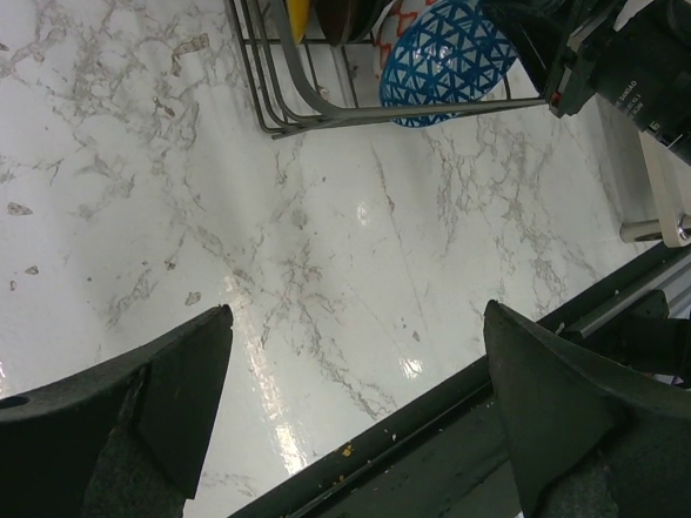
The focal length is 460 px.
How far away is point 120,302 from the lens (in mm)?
275

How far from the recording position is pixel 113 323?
0.891 feet

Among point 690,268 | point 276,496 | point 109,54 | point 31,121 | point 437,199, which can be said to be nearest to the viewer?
point 31,121

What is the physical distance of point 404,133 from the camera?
39.1cm

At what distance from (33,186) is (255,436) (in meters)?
0.201

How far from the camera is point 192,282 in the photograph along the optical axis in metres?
0.295

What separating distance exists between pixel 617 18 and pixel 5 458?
10.56 inches

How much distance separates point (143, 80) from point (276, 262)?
5.62 inches

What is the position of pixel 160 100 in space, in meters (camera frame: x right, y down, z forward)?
(-0.117, -0.101, 0.294)

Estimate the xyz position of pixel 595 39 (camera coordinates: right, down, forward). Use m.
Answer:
(0.120, -0.105, 0.214)

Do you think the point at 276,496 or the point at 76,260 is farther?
the point at 276,496

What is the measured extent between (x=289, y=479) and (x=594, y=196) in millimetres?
449

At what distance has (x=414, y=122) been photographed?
368 millimetres

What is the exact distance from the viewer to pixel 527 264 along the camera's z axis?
1.496 ft

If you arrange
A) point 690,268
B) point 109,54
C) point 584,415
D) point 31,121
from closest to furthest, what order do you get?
point 584,415 → point 31,121 → point 109,54 → point 690,268

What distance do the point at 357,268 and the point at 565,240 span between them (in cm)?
26.8

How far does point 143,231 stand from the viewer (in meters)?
0.284

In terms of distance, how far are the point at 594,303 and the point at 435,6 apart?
383 millimetres

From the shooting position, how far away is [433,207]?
400 millimetres

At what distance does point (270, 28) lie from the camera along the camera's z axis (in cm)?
33.4

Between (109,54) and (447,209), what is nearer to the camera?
(109,54)

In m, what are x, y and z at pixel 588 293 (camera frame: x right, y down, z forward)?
(0.274, 0.038, 0.508)
